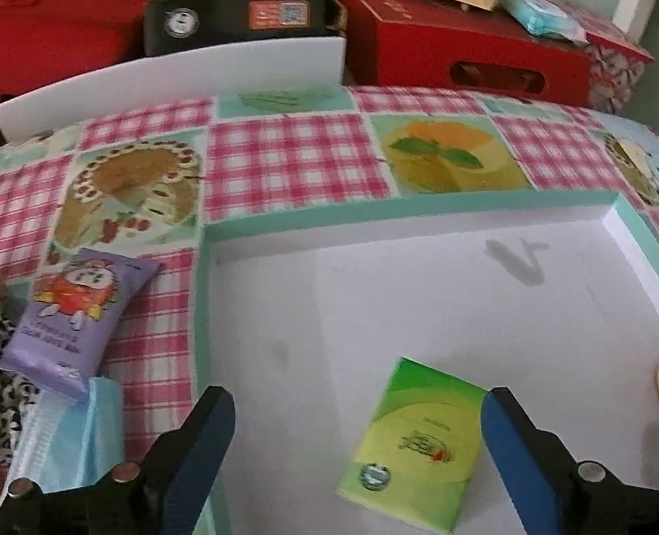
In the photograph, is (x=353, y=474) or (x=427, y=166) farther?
(x=427, y=166)

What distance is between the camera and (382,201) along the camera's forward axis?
0.211 m

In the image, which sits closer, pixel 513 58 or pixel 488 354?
pixel 488 354

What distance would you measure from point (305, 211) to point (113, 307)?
4.35 inches

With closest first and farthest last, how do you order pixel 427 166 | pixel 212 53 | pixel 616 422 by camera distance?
1. pixel 616 422
2. pixel 427 166
3. pixel 212 53

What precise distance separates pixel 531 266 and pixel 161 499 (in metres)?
0.230

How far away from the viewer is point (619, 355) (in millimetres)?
186

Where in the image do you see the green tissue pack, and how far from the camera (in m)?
(412,446), 0.136 m

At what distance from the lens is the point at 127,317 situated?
19.6cm

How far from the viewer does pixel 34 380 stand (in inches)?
5.46

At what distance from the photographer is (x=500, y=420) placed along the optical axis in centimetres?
8.8

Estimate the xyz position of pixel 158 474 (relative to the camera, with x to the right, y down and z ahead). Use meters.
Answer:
(-0.036, 0.041, 0.068)

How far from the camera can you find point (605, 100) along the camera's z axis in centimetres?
53.2

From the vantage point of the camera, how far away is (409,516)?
121 millimetres

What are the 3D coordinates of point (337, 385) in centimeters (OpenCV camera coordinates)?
(0.3, 5.4, 17.7)

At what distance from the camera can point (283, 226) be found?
0.207 meters

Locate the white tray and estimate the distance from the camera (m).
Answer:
(625, 234), 0.233 m

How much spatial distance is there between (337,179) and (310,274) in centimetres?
8.2

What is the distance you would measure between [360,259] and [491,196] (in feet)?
0.292
